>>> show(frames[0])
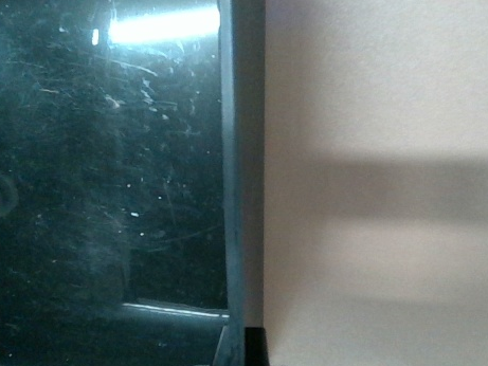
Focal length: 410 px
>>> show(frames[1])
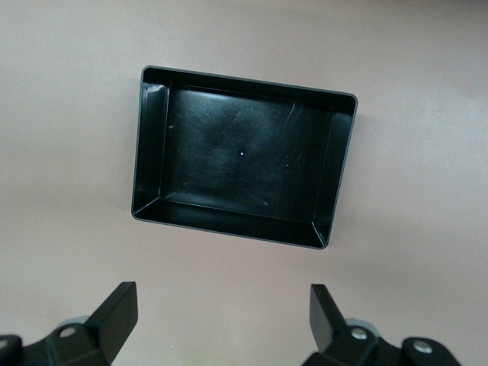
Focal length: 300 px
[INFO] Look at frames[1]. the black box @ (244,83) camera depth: 462 millimeters
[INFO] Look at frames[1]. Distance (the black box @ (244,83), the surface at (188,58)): 133 millimeters
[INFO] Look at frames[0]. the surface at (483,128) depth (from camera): 170 millimeters
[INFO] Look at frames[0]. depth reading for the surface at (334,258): 200 millimeters
